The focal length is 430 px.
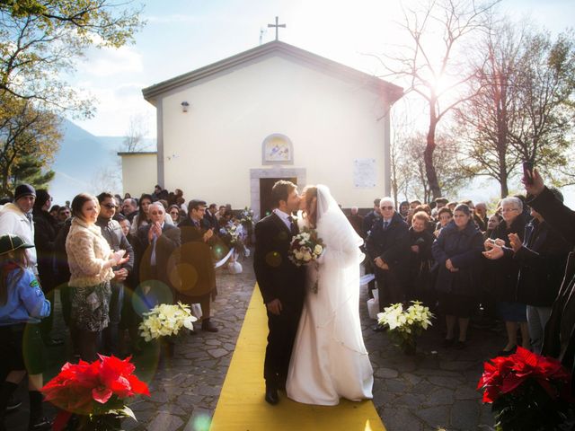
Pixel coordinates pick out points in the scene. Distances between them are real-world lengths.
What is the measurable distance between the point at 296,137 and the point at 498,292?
13.8 metres

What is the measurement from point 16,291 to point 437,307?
600 cm

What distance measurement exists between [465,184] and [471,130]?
390 inches

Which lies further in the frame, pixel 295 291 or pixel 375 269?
pixel 375 269

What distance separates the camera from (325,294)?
447 centimetres

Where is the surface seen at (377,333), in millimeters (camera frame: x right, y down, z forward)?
(1418, 1856, 6715)

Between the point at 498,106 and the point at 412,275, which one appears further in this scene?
the point at 498,106

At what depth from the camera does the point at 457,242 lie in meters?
6.17

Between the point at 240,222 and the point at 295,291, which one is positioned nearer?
the point at 295,291

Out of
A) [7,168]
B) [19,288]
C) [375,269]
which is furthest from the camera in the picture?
[7,168]

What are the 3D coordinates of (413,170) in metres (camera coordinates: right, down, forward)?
(12.33, -4.43, 41.75)

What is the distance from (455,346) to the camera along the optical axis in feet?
19.8

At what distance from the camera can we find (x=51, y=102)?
16156mm

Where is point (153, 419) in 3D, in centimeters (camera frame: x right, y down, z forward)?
(-129, 196, 411)

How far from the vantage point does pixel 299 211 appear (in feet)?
16.9

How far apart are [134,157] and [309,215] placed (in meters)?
18.9

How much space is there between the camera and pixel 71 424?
9.04ft

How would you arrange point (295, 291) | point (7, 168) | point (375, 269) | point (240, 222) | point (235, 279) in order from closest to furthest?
point (295, 291), point (375, 269), point (235, 279), point (240, 222), point (7, 168)

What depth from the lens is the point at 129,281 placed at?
240 inches

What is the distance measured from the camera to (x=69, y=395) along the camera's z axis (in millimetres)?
2680

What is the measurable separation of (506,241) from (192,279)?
4.80m

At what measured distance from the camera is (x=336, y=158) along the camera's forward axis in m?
18.5

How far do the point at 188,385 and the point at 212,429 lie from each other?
3.50 ft
